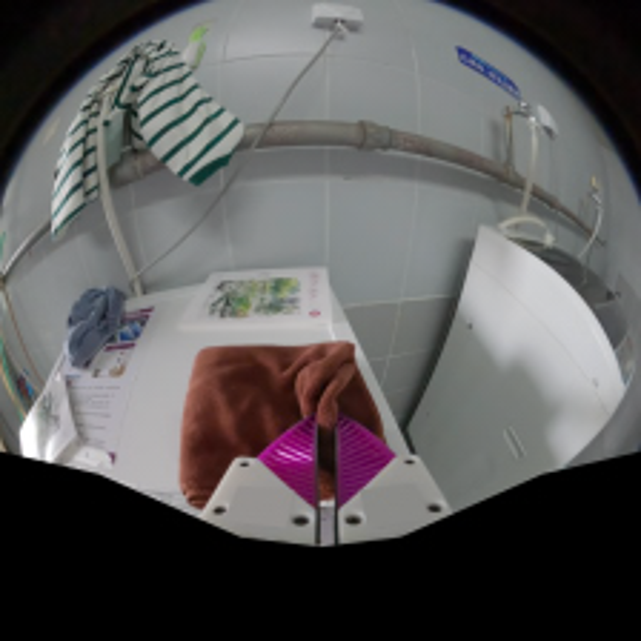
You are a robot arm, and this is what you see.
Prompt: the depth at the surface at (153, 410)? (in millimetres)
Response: Depth: 227 millimetres.

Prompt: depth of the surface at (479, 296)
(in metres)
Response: I'd say 0.471 metres.

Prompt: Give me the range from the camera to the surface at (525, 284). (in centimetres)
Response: 33.2 centimetres from the camera.

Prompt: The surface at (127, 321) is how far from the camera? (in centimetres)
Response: Close to 36.5 centimetres.

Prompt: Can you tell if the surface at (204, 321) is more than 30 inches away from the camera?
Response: no

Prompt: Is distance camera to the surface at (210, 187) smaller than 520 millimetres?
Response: yes

